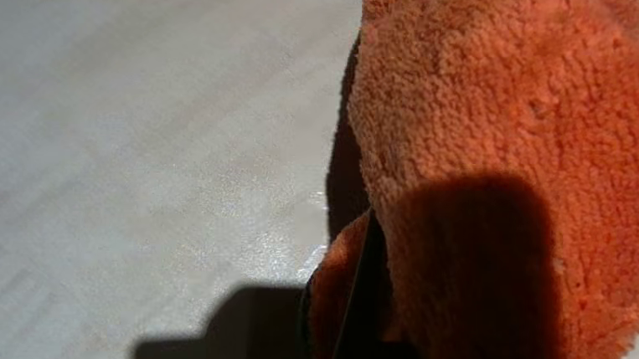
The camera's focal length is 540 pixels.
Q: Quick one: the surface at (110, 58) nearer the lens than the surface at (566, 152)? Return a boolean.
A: false
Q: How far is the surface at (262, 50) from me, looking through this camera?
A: Approximately 14.2 centimetres.
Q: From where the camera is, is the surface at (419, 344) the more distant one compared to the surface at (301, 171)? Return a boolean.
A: false
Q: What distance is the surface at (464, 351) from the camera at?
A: It's roughly 5.9 centimetres from the lens.
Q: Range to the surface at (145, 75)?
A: About 14.1 centimetres from the camera.
